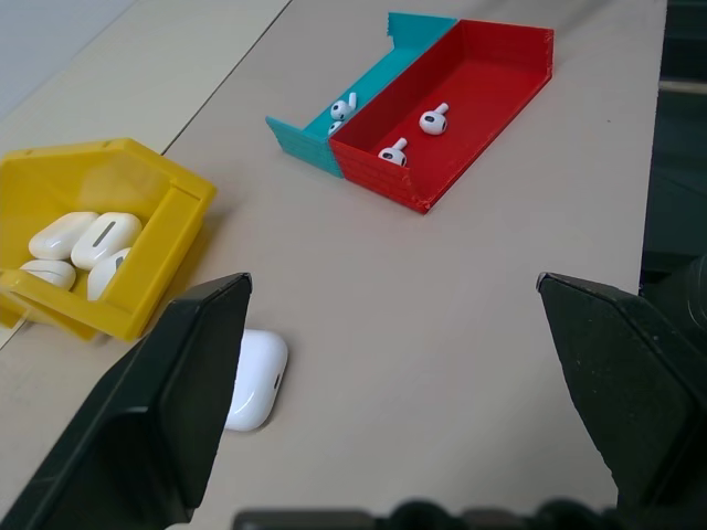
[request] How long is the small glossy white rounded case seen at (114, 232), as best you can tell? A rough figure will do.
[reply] ~0.05 m.
